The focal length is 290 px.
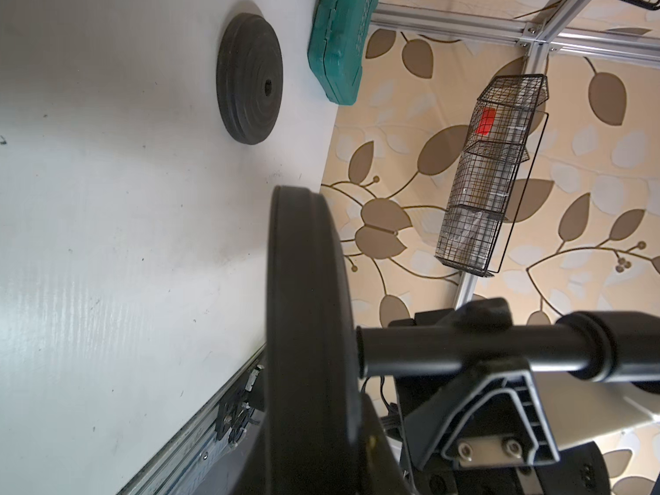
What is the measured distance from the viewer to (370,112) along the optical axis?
75.4 cm

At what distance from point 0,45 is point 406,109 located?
2.443 feet

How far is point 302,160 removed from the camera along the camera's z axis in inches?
20.77

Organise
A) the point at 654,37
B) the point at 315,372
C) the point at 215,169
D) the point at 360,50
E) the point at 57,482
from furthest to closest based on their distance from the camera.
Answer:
the point at 654,37
the point at 360,50
the point at 215,169
the point at 57,482
the point at 315,372

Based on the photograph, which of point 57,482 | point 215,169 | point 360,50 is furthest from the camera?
point 360,50

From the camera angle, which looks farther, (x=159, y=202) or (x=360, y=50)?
(x=360, y=50)

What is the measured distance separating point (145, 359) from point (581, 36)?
0.940 m

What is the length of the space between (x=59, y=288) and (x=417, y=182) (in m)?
0.719

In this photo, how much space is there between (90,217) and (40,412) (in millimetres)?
115

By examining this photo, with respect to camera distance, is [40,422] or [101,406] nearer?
[40,422]

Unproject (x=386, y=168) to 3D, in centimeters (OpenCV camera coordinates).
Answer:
(14.5, -19.1, 76.1)

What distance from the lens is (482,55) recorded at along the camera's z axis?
693mm

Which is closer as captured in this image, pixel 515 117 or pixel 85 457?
pixel 85 457

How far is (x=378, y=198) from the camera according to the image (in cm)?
77.2

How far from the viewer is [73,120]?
0.495 feet

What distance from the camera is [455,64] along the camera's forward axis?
70.6cm

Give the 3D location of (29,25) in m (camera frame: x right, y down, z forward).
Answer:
(-0.133, -0.092, 0.124)

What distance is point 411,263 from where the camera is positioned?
0.773m

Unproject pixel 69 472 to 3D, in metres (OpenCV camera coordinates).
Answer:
(-0.186, 0.150, 0.205)

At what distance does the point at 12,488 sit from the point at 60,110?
0.676ft

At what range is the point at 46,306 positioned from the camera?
0.161 meters

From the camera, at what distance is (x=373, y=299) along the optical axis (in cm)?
80.2

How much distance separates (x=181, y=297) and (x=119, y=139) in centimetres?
15.1
